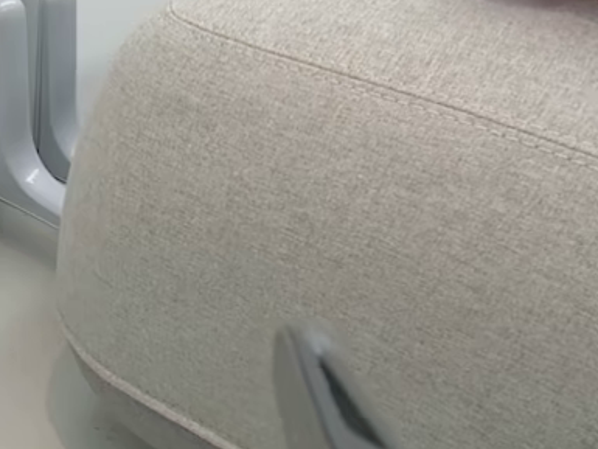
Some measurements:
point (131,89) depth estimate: 402 millimetres
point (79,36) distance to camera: 748 millimetres
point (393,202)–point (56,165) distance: 489 millimetres
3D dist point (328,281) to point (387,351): 41 millimetres
